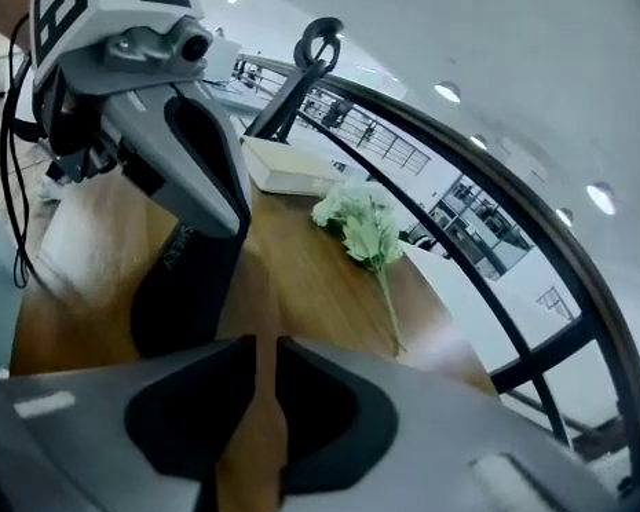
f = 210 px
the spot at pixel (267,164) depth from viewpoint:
331mm
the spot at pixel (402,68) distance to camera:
3480mm
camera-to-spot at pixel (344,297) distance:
280mm
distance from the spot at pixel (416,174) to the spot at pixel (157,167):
6890mm
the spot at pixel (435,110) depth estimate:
4304mm
